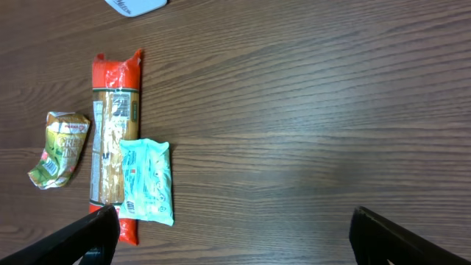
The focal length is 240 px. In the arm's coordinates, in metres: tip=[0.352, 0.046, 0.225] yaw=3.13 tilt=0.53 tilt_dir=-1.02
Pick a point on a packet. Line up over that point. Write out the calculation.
Packet: pixel (68, 124)
Where the gripper would land: (286, 160)
Offset right in the picture ≈ -0.355 m
Offset up in the picture ≈ 0.048 m
Picture right, in the arm's axes = (cos(yaw), sin(yaw)) = (cos(3.13), sin(3.13)) = (-1.000, 0.012)
Picture up, in the arm's axes = (-sin(yaw), cos(yaw)) = (-0.012, -1.000)
Move = offset right × picture right + offset up × picture up = -0.355 × (-1.000, 0.012) + 0.048 × (-0.012, -1.000) = (0.354, -0.052) m
New position = tip + move = (0.352, 0.046) + (0.354, -0.052) = (0.706, -0.006) m
Length of the move = √(0.354² + (-0.052)²) = 0.358 m
Lined up before moving (within 0.02 m)? 0.358 ≥ 0.02, so no
